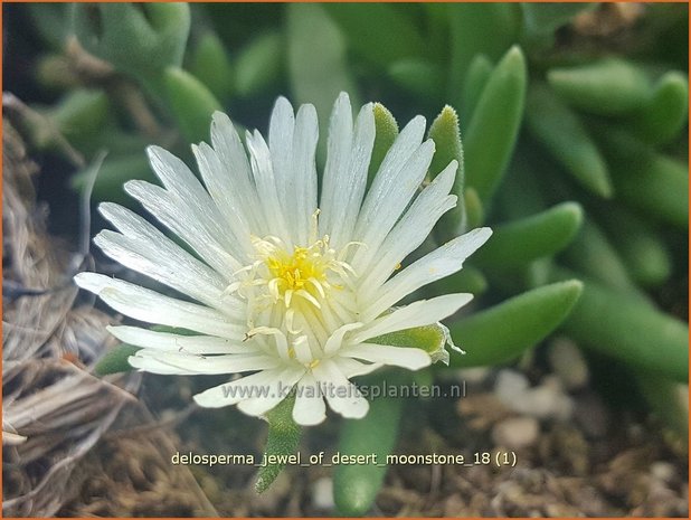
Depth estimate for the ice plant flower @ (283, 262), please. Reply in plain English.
Its depth is about 0.117 meters.
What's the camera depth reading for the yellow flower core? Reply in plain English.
The yellow flower core sits about 0.116 meters away.
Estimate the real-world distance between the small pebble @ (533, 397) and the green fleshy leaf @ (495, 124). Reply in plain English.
It's about 0.034 meters.
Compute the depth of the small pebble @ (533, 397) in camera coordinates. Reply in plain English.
Depth: 0.148 meters.
